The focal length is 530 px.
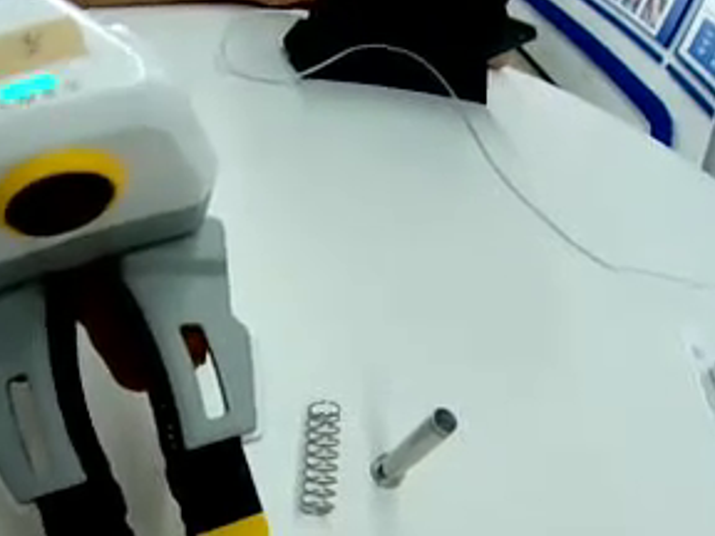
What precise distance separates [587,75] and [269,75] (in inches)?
118.26

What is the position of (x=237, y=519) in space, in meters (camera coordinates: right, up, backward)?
(-0.030, -0.067, -0.125)

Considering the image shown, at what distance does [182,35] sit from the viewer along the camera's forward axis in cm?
49.1

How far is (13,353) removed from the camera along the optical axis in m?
0.12

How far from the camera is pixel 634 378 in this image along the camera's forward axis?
14.23 inches

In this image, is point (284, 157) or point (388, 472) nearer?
point (388, 472)

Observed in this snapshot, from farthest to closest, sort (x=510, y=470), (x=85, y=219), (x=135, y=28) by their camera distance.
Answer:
(x=135, y=28), (x=510, y=470), (x=85, y=219)

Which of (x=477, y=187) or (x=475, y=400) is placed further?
(x=477, y=187)

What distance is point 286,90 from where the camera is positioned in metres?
0.46

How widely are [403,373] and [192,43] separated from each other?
1.293ft

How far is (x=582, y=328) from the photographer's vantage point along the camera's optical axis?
371mm

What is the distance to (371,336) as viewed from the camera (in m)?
0.29

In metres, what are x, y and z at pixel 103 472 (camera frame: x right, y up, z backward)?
(-0.068, -0.055, -0.122)

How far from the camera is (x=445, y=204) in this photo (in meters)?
0.41

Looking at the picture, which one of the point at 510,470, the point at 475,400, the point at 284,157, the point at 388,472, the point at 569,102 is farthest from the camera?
the point at 569,102

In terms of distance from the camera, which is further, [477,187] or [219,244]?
[477,187]

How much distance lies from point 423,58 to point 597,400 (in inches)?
14.52

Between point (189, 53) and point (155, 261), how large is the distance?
0.40 m

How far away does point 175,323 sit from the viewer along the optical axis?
13.4 cm

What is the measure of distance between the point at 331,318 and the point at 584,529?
0.19m

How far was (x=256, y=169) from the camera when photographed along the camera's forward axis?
35.9cm

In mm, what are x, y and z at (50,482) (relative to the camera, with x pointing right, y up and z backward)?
(-77, -54, -109)

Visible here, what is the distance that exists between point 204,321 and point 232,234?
0.581ft
